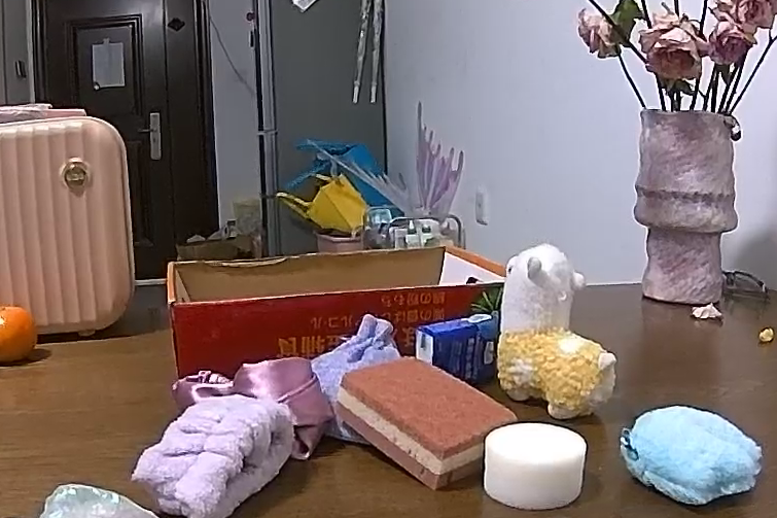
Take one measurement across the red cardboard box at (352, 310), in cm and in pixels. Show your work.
Actual size ≈ 26.5 cm
Endpoints: (171, 320), (473, 304)
Apparent size = sqrt((473 - 171)^2 + (320 - 304)^2) = 302 px
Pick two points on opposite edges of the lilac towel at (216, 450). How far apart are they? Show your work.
Actual size ≈ 6.3 cm
Endpoints: (183, 412), (252, 493)
Apparent size = sqrt((252 - 183)^2 + (493 - 412)^2) = 106 px
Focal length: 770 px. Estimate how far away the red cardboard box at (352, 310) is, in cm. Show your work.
Depth = focal length * actual size / apparent size = 770 * 26.5 / 302 = 67.6 cm
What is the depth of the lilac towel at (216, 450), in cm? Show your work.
Depth = focal length * actual size / apparent size = 770 * 6.3 / 106 = 45.8 cm
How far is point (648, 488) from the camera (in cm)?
41.9
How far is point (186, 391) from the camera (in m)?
0.530
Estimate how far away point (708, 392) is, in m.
0.568
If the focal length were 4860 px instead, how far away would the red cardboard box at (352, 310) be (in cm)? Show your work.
Depth = focal length * actual size / apparent size = 4860 * 26.5 / 302 = 426.5 cm
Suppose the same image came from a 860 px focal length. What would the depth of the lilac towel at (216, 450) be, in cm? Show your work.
Depth = focal length * actual size / apparent size = 860 * 6.3 / 106 = 51.1 cm
